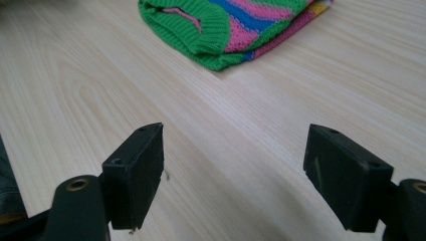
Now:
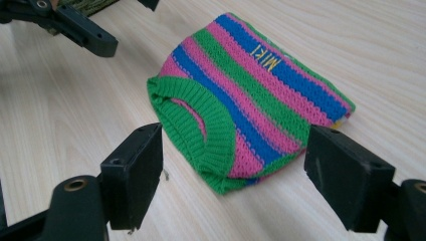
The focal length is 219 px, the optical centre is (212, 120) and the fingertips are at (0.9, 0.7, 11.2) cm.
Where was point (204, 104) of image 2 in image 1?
[198, 6]
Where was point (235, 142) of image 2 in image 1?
[229, 24]
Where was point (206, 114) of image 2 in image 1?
[200, 13]
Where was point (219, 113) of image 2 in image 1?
[212, 9]
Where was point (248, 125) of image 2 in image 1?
[240, 11]
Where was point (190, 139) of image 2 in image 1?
[185, 34]
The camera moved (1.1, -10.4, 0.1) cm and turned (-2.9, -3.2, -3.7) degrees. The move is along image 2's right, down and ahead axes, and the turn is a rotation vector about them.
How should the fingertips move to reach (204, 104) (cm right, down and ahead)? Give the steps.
Match in image 1: (198, 6)
Lens distortion: small
Corrected for the turn = (198, 6) rotated by (2.9, 3.2, 3.7) degrees = (218, -9)
Parallax in y = -9 − 104 = -113 px
Pixels from centre = -9 − 120 = -129 px
Depth = (focal length × move down − pixels from centre × move ahead) / parallax = (219 × (-10.4) − (-129) × 0.1) / (-113) = (-2277.6 − (-12.9)) / (-113) = -2264.7 / (-113) = 20.0 cm
Right of the camera = (x − centre x) × depth / focal length = (204 − 212) × 20.0 / 219 = -0.7 cm
Down from the camera = (y − centre y) × depth / focal length = (104 − 120) × 20.0 / 219 = -1.5 cm
From the fingertips = (right, down, depth) − fingertips = (-0.7, -1.5, 20.0) − (0.9, 0.7, 11.2) = (-1.6, -2.2, 8.8) cm
Between the fingers? no
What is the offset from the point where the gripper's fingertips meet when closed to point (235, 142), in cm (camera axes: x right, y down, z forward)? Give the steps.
Match in image 1: (229, 24)
Lens distortion: small
Corrected for the turn = (229, 24) rotated by (2.9, 3.2, 3.7) degrees = (249, 12)
Parallax in y = 12 − 142 = -130 px
Pixels from centre = 12 − 120 = -108 px
Depth = (focal length × move down − pixels from centre × move ahead) / parallax = (219 × (-10.4) − (-108) × 0.1) / (-130) = (-2277.6 − (-10.8)) / (-130) = -2266.8 / (-130) = 17.4 cm
Right of the camera = (x − centre x) × depth / focal length = (235 − 212) × 17.4 / 219 = 1.8 cm
Down from the camera = (y − centre y) × depth / focal length = (142 − 120) × 17.4 / 219 = 1.7 cm
From the fingertips = (right, down, depth) − fingertips = (1.8, 1.7, 17.4) − (0.9, 0.7, 11.2) = (0.9, 1.0, 6.2) cm
Between the fingers? no
